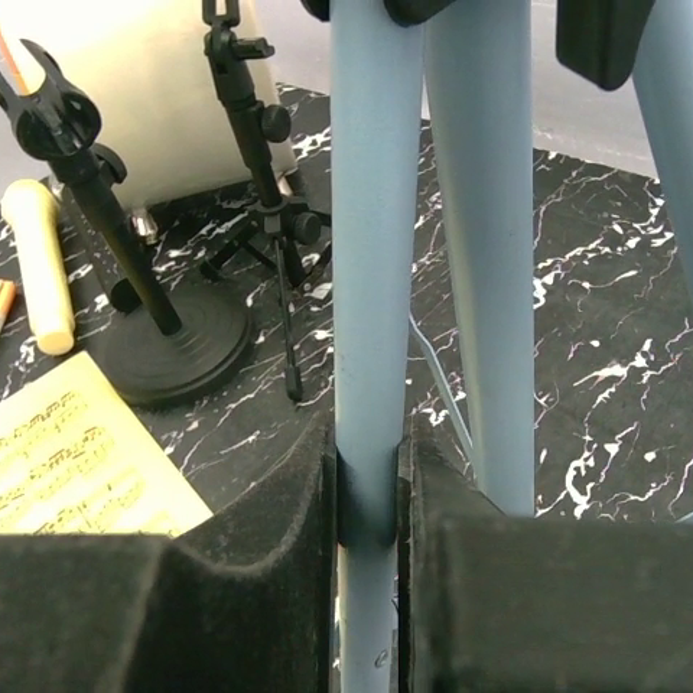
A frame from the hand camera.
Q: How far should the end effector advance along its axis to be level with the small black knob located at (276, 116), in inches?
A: 10.2 inches
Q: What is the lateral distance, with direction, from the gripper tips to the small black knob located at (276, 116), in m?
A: 0.065 meters to the left
